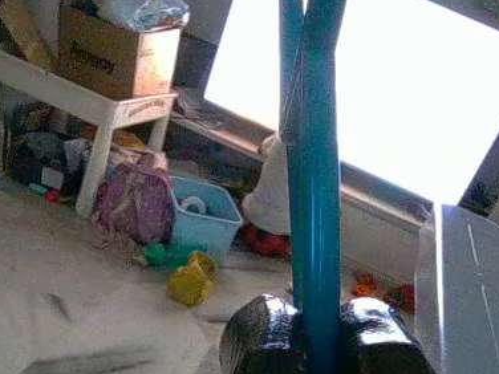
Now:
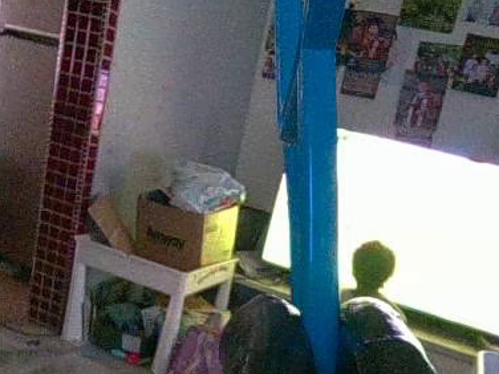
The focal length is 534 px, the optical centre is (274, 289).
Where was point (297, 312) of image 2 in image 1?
on the gripper
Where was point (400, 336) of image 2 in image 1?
on the gripper
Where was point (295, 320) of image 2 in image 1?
on the gripper
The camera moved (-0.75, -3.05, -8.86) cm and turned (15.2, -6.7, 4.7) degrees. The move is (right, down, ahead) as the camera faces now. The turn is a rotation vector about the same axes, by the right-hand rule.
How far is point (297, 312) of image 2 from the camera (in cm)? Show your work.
Match in image 1: it moves with the camera, so can't triangulate
Depth ≈ 8.3 cm
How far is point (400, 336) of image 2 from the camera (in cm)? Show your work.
Match in image 1: it moves with the camera, so can't triangulate
Depth ≈ 8.0 cm
